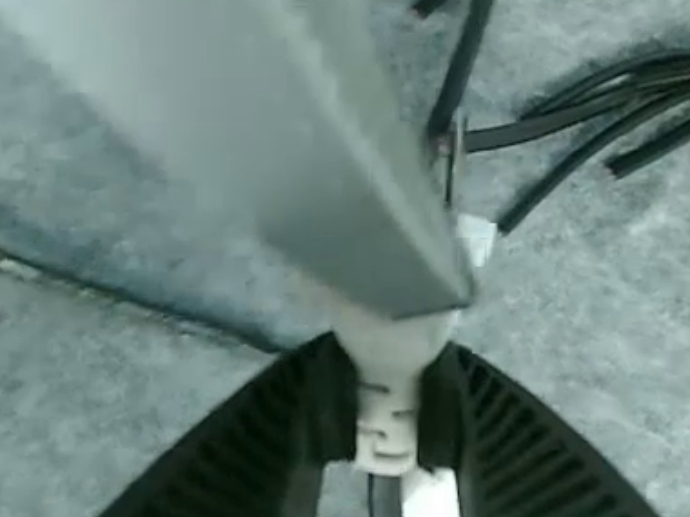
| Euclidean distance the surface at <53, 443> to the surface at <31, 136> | 3 inches. |
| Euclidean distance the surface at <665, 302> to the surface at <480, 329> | 2 inches. |
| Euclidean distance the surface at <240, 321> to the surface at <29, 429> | 2 inches. |
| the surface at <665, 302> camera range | 8 inches. |
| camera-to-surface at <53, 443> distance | 8 inches. |
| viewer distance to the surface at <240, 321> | 8 inches. |
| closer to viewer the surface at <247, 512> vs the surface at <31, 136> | The surface at <247, 512>. |
